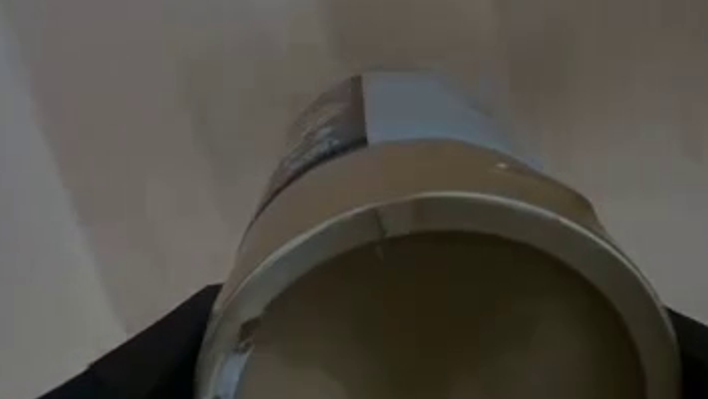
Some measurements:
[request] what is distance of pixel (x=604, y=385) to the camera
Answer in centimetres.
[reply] 7.6 centimetres from the camera.
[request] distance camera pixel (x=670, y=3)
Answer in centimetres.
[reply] Estimated at 16.7 centimetres.
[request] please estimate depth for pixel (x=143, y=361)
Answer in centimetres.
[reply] It's about 7.5 centimetres away.
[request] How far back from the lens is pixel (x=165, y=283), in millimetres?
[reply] About 200 millimetres.
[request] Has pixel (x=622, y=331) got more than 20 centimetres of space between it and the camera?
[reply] no
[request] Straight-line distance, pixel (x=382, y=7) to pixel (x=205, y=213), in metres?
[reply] approx 0.077 metres
